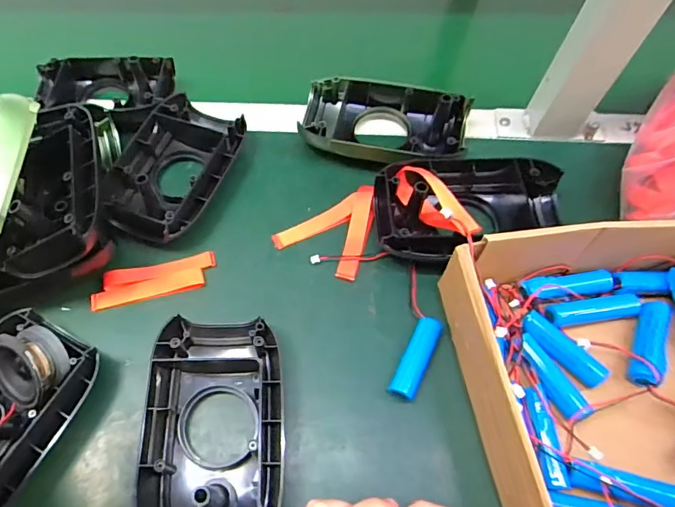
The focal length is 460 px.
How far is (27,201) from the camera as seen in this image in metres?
0.37

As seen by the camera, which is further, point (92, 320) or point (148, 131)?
point (148, 131)

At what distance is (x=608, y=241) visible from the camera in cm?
37.4

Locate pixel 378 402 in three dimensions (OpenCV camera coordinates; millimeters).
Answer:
(29, 116, 355)

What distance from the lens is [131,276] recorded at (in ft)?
1.26

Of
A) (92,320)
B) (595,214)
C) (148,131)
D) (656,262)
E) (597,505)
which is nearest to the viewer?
(597,505)

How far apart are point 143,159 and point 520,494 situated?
41.2 cm

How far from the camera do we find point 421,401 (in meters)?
0.35

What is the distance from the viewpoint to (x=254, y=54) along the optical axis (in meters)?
1.03

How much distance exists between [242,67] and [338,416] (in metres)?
0.93

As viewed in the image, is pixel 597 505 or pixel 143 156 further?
pixel 143 156

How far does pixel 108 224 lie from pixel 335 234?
0.677ft

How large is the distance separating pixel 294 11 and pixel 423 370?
83.0 centimetres

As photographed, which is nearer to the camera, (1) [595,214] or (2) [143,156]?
(2) [143,156]

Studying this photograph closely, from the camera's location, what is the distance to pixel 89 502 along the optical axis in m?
0.30

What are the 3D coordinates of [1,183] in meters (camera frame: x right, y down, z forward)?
(-0.255, -0.054, 0.315)

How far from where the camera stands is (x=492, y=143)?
0.51 meters

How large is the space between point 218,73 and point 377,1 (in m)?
0.40

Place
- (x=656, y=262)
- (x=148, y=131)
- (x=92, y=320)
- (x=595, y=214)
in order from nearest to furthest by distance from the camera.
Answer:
1. (x=92, y=320)
2. (x=656, y=262)
3. (x=148, y=131)
4. (x=595, y=214)

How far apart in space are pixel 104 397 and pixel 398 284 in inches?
10.31

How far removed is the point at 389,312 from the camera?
1.282ft

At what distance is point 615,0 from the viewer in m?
0.40

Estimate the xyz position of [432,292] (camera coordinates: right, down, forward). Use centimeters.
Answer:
(7.6, 3.5, 40.4)
